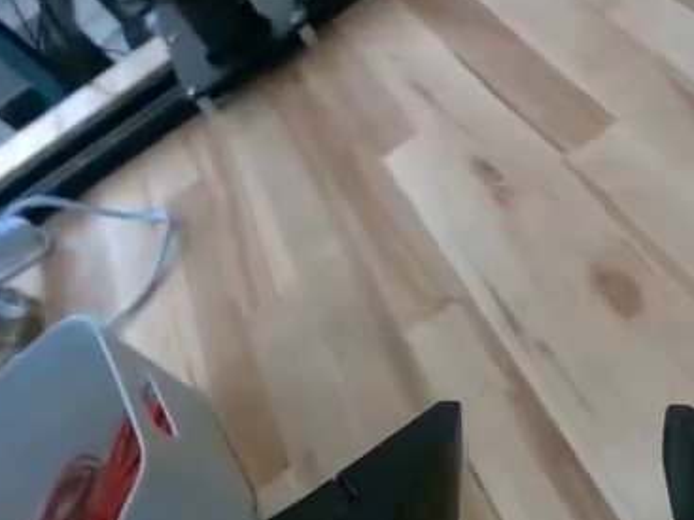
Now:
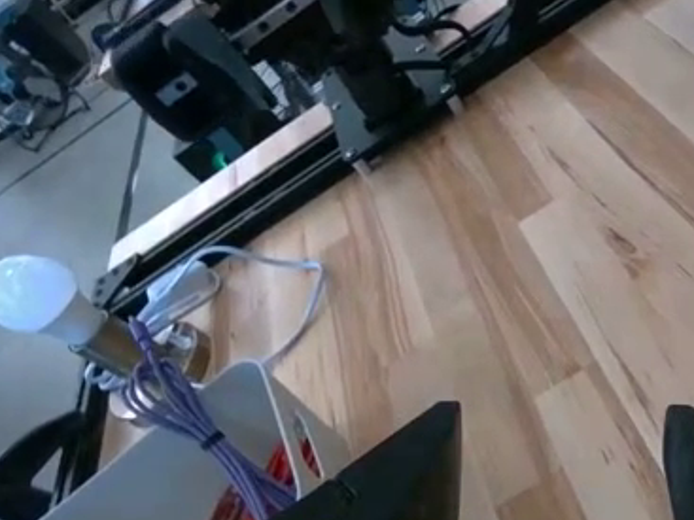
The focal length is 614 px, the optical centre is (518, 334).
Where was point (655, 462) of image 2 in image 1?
[530, 391]
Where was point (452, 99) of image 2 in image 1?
[305, 29]
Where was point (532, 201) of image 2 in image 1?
[396, 134]
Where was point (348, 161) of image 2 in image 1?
[192, 100]
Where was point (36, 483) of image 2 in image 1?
out of view
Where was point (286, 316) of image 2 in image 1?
[132, 272]
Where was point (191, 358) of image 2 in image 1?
[20, 328]
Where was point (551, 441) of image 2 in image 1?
[425, 376]
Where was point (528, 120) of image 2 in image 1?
[388, 49]
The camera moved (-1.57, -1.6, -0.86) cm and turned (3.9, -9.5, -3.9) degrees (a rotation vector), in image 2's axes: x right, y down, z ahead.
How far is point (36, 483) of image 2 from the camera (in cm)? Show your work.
Same point in image 1: out of view, so can't triangulate
Depth ≈ 52.6 cm
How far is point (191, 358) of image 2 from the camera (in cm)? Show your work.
Same point in image 1: (20, 328)
Lens distortion: too large to triangulate
Depth ≈ 52.8 cm
